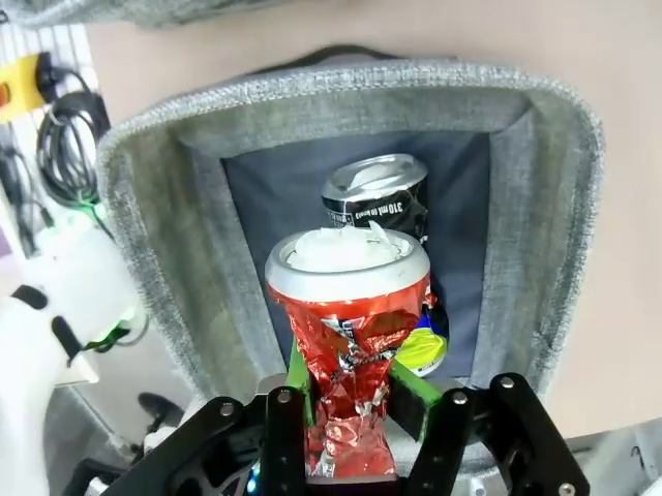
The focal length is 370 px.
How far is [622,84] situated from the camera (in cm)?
16.0

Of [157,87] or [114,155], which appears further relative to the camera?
[157,87]

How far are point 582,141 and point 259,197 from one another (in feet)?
0.609

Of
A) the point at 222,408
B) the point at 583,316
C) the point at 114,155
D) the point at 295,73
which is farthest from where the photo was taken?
the point at 583,316

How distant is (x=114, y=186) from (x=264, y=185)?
0.096 meters

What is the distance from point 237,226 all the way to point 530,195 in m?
0.187

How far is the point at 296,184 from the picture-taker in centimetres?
22.6

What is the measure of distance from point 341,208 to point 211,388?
150 mm

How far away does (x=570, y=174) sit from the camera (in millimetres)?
142

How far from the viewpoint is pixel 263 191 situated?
0.232 metres

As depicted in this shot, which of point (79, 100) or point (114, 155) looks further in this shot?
point (79, 100)

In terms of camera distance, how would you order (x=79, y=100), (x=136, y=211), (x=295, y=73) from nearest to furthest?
1. (x=295, y=73)
2. (x=136, y=211)
3. (x=79, y=100)

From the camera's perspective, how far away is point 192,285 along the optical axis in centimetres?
22.9

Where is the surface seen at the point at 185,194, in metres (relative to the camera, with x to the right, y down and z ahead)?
(-0.093, -0.038, 0.224)

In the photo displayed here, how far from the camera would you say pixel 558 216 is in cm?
16.5

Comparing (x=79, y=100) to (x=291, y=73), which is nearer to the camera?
(x=291, y=73)

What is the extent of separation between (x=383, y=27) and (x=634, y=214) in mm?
209

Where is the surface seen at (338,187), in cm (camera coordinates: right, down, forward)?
(0.4, -3.3, 18.3)

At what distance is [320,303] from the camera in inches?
4.05

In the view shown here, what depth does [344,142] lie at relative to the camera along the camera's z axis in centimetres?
20.7

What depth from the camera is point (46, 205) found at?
412 mm

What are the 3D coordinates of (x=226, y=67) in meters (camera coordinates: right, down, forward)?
(-0.063, -0.112, 0.198)

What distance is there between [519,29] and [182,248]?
23.7 cm
